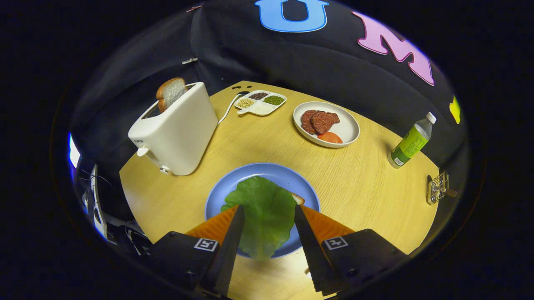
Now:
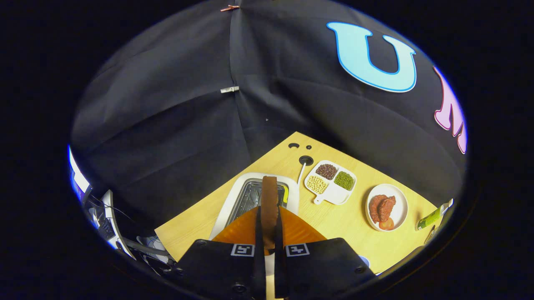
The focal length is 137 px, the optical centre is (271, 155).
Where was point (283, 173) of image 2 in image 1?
[221, 104]
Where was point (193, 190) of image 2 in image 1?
hidden
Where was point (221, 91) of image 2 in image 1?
[182, 62]
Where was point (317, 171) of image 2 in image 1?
[249, 97]
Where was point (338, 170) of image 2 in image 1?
[269, 94]
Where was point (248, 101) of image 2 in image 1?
[206, 67]
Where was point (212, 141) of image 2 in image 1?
hidden
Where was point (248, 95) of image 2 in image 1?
[205, 62]
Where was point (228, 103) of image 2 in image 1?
[190, 72]
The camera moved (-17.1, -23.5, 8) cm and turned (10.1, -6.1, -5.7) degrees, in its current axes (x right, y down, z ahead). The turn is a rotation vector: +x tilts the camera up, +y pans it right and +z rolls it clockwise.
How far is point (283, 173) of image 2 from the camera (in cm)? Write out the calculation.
In image 1: (221, 104)
Lens distortion: too large to triangulate
Depth by eye ≈ 46.9 cm
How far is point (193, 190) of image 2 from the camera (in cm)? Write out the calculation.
In image 1: hidden, so can't triangulate
Depth by eye ≈ 74.6 cm
